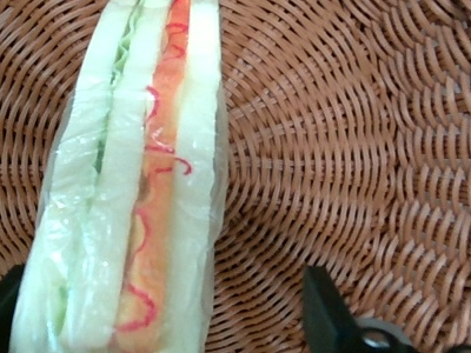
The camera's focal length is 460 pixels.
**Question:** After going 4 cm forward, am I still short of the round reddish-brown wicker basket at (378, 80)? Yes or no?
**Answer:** Yes

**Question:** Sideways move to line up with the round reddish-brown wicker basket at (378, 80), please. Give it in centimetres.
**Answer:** 9.2 cm right

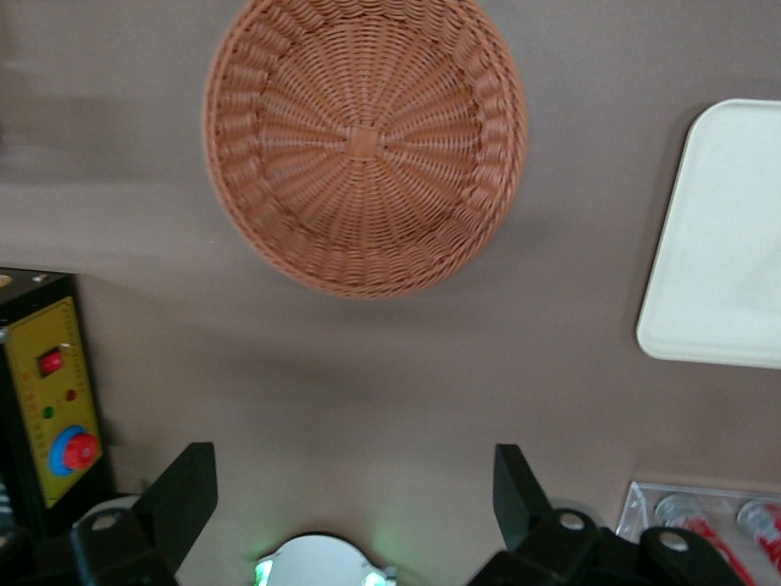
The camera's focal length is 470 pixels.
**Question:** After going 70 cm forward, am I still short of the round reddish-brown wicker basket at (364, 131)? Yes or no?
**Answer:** No

